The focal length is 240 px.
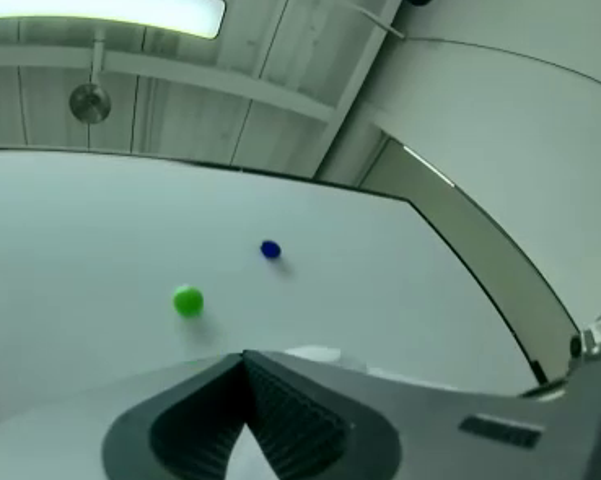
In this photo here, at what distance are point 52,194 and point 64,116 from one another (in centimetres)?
131.5

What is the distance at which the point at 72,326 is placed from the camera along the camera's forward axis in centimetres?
14.5

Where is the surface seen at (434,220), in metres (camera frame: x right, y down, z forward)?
(0.832, -0.114, 1.499)

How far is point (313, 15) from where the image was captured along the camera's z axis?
1.199 m

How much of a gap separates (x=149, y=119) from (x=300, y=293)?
1504 millimetres

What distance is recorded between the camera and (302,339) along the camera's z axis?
9.92 inches

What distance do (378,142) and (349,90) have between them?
446 millimetres

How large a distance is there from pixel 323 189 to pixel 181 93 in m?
1.237

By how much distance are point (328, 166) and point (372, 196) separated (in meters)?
1.388

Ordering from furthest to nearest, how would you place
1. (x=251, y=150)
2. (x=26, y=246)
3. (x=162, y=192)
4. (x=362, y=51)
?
1. (x=251, y=150)
2. (x=362, y=51)
3. (x=162, y=192)
4. (x=26, y=246)

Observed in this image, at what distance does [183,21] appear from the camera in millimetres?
734

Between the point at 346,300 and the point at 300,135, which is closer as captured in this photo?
the point at 346,300

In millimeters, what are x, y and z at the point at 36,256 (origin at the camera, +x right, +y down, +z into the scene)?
(-262, 20, 159)

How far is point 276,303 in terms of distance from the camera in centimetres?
27.0

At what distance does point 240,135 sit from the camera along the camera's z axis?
5.266 feet

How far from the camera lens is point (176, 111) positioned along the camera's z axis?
49.70 inches

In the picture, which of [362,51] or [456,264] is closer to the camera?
[456,264]

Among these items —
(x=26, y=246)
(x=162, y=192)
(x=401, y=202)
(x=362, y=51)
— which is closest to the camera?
(x=26, y=246)

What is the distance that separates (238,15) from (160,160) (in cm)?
129.6

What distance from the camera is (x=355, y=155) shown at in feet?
5.976

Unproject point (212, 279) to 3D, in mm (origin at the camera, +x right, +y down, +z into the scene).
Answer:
(-94, 44, 253)

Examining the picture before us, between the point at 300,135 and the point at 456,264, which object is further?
the point at 300,135

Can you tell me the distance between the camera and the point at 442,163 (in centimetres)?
124.5
